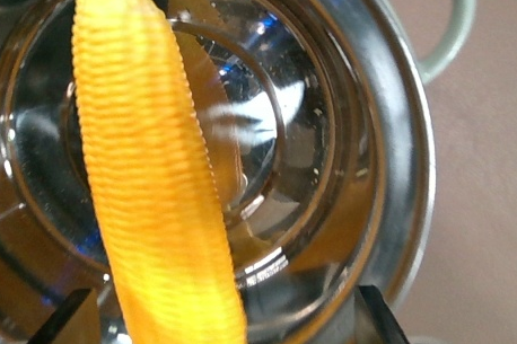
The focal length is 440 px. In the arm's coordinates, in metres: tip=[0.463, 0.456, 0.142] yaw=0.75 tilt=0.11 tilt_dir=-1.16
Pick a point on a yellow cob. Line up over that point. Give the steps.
Yellow cob: pixel (155, 188)
Spot straight below the gripper: (234, 249)
Offset right in the picture ≈ -0.032 m
Offset up in the picture ≈ 0.031 m
Picture right, in the arm's axes = (cos(yaw), sin(yaw)) = (cos(0.75), sin(0.75)) = (0.732, 0.682)
Picture up, in the arm's axes = (-sin(yaw), cos(yaw)) = (-0.682, 0.732)
Move = offset right × picture right + offset up × picture up = -0.032 × (0.732, 0.682) + 0.031 × (-0.682, 0.732) = (-0.045, 0.001) m
Goal = tip + move = (0.463, 0.456) + (-0.045, 0.001) = (0.418, 0.457) m
Distance to move = √((-0.045)² + 0.001²) = 0.045 m
Lined up to begin with (within 0.02 m)? 0.045 ≥ 0.02, so no
